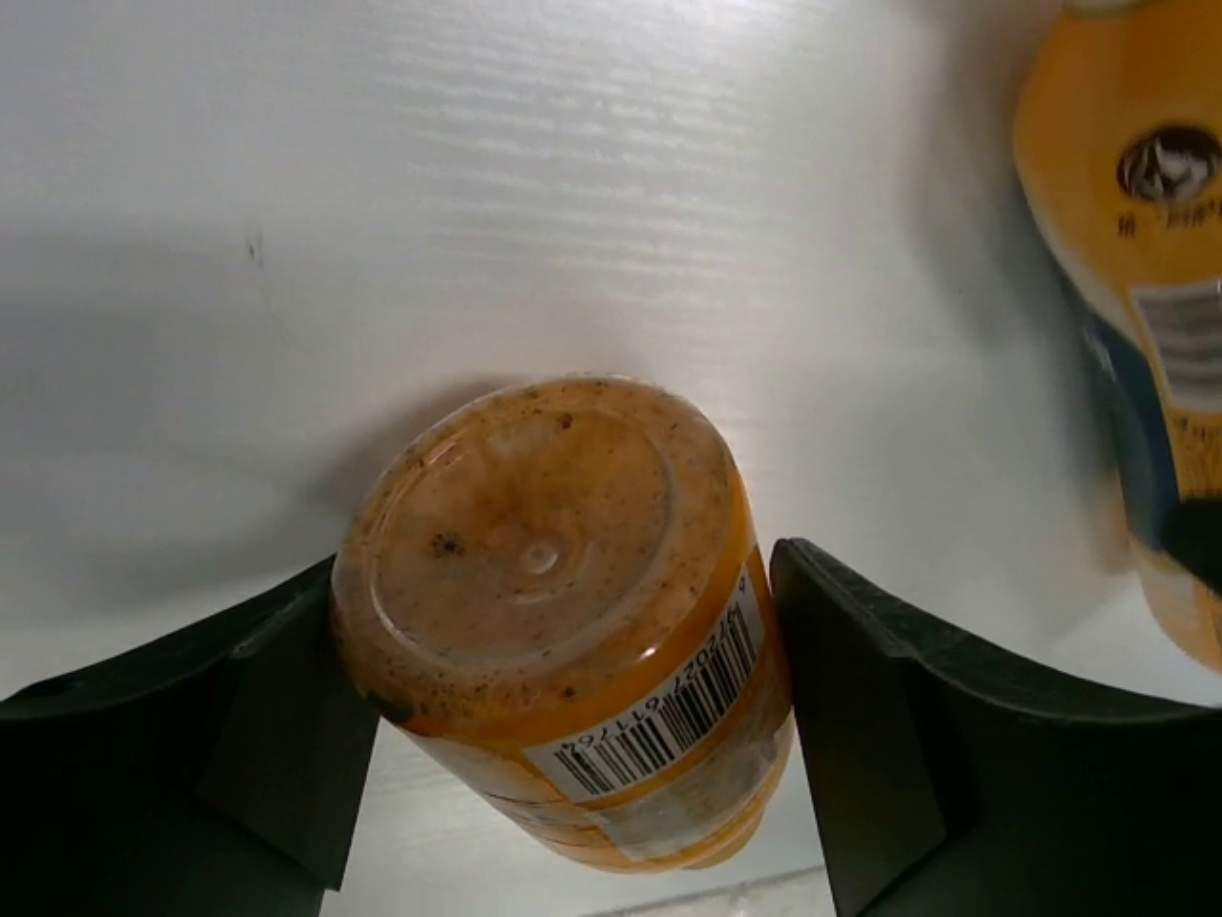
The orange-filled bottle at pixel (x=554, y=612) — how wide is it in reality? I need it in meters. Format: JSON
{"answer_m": 0.059}
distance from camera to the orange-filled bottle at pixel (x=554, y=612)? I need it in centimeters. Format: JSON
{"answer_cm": 10.2}
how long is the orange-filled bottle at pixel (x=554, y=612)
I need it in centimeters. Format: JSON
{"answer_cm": 8.4}
